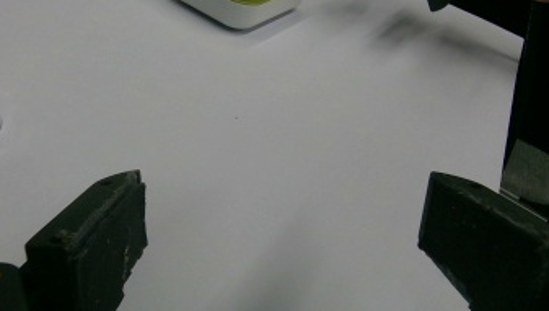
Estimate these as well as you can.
What depth does the camera see the spot at (334, 17) at? Answer: 416 millimeters
Depth of the spot at (259, 52) from the viewer? Answer: 309 millimeters
Where along the depth axis is the spot at (281, 305), counting from the camera? Answer: 157 millimeters
How far back from the lens is the spot at (116, 160)? Answer: 185 millimeters
